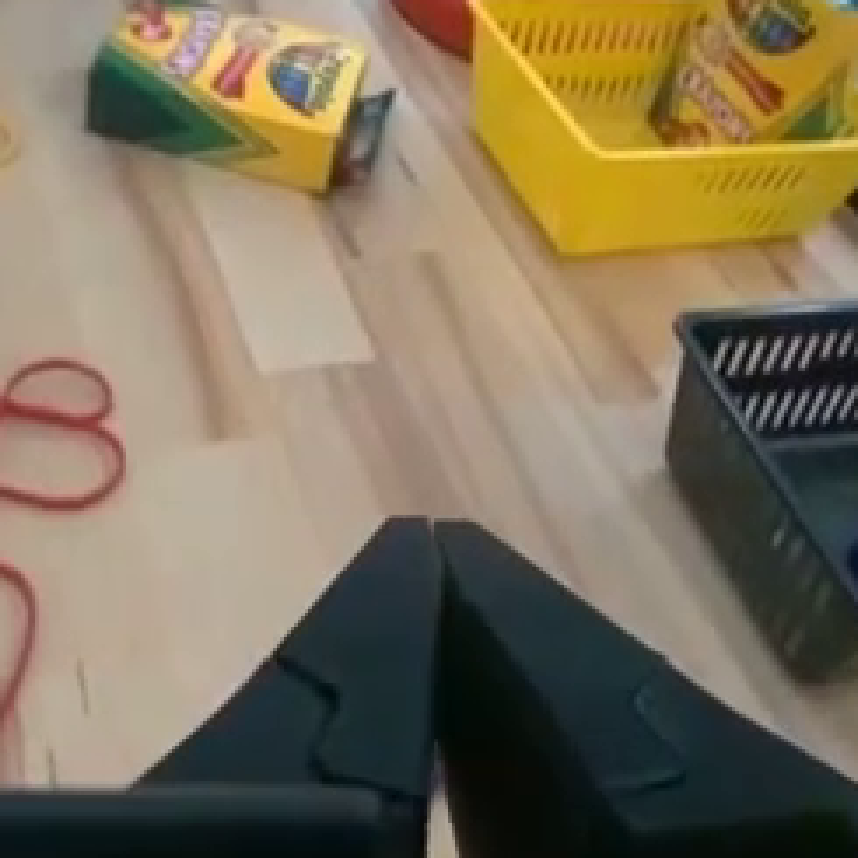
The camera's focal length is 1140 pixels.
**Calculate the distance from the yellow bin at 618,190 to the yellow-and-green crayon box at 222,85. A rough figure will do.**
They're about 6 in apart.

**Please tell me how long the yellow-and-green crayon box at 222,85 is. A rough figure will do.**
About 4 in.

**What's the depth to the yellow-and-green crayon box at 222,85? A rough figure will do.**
That's 17 in.

